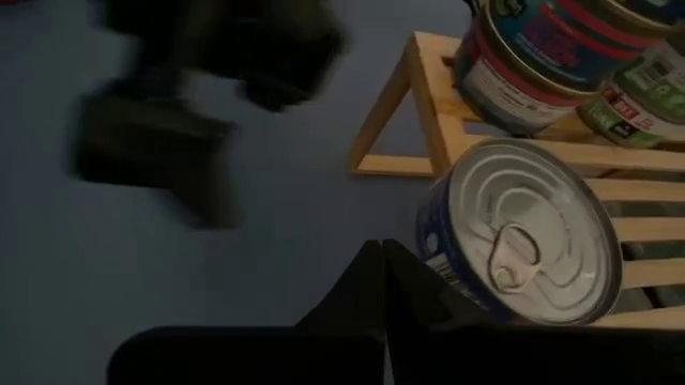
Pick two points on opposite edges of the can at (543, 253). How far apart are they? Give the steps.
Actual size ≈ 8.1 cm
Edge pixels: (448, 173), (609, 310)
Apparent size = √((609 - 448)² + (310 - 173)²) = 211 px
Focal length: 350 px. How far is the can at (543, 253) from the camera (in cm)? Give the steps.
Depth = focal length × actual size / apparent size = 350 × 8.1 / 211 = 13.4 cm
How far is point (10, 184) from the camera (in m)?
0.273
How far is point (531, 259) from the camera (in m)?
0.133
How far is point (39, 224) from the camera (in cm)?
26.8
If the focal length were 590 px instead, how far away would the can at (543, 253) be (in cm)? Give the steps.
Depth = focal length × actual size / apparent size = 590 × 8.1 / 211 = 22.6 cm
